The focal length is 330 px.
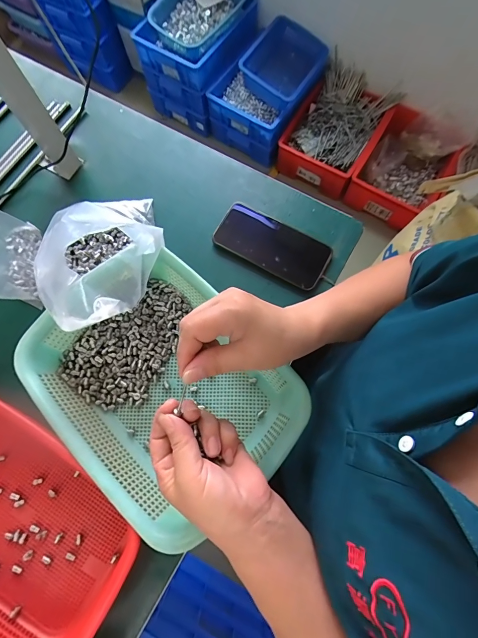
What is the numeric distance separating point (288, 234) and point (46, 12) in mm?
1756

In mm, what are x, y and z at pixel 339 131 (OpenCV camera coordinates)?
(385, -715, 1255)

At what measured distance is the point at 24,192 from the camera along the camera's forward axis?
50.5 cm

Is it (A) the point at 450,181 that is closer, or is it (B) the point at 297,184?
(A) the point at 450,181

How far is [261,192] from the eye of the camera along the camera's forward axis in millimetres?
492

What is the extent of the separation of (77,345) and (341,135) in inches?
49.44

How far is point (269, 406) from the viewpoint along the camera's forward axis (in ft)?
1.335

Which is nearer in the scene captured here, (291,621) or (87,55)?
(291,621)

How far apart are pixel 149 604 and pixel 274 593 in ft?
0.640

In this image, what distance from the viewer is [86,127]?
0.547 m

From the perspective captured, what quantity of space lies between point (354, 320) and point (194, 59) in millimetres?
1401

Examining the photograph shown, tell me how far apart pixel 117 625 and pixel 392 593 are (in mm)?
341

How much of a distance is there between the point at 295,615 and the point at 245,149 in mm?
1575

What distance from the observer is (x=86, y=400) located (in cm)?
40.7

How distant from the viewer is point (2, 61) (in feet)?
1.188

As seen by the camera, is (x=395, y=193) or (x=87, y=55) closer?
(x=395, y=193)

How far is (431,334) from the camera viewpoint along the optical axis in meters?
0.252

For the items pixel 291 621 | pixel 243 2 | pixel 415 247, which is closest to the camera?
pixel 291 621

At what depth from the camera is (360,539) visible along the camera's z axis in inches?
8.96

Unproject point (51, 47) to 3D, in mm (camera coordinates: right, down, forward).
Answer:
(-902, -1303, 1578)

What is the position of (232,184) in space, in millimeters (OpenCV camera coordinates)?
(-10, -207, 507)

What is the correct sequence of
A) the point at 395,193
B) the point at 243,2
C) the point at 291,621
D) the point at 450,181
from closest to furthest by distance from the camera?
1. the point at 291,621
2. the point at 450,181
3. the point at 395,193
4. the point at 243,2

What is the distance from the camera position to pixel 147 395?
1.362 ft
